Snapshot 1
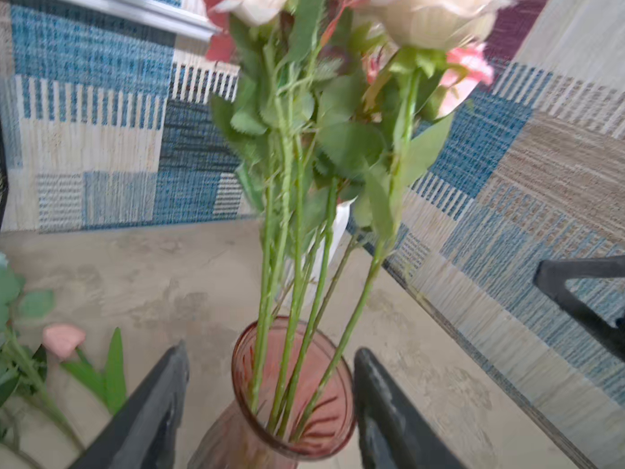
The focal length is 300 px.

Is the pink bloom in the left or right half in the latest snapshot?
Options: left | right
left
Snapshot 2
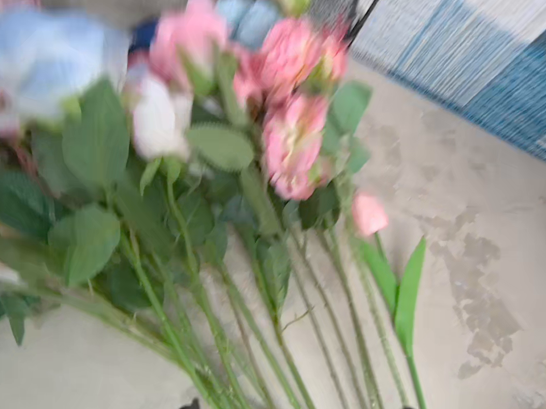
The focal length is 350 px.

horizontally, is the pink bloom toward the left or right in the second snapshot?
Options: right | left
right
